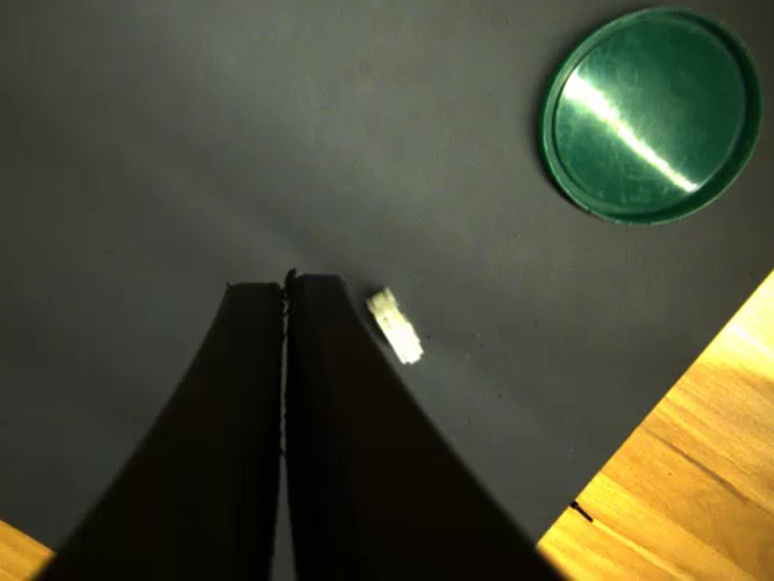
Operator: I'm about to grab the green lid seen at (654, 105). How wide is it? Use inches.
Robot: 3.0 in
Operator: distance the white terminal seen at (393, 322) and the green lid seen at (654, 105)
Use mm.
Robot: 116 mm
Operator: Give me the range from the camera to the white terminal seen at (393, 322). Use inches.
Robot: 12.9 in
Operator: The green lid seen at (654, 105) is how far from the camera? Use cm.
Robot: 33.7 cm
